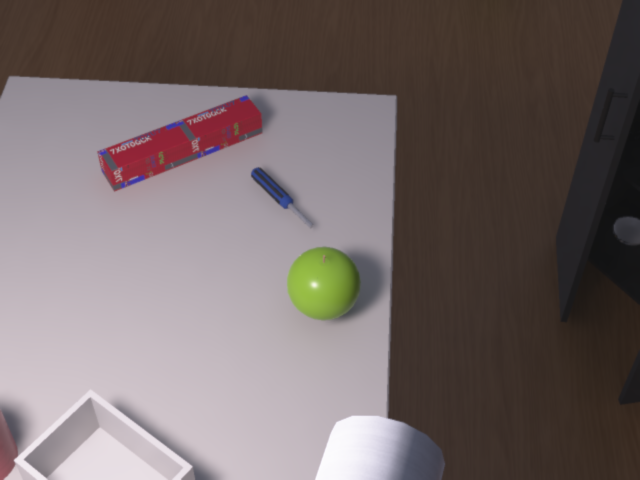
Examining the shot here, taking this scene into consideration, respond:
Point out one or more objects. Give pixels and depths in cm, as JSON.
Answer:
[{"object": "box", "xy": [180, 142], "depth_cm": 129.0}]

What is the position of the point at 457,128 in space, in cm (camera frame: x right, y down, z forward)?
(36.0, -29.2, 269.3)

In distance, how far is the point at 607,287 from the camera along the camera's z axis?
2358 mm

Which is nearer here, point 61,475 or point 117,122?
point 61,475

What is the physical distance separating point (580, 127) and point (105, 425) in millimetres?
1940

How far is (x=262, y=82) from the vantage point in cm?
280.4

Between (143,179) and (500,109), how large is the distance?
1.63 meters

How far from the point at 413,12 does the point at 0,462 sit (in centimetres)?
225.9

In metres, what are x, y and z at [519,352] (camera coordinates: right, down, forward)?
(0.435, 0.245, 2.241)

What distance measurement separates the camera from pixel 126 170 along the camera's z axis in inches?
50.03

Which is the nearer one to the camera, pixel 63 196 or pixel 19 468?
pixel 19 468

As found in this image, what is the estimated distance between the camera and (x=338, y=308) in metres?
1.12

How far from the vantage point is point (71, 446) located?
104.0 centimetres

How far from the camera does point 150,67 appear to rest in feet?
9.32

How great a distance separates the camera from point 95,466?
103.9 centimetres

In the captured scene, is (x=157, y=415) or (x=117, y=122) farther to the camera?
(x=117, y=122)

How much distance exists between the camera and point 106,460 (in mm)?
1043

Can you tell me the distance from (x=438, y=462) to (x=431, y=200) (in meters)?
1.95
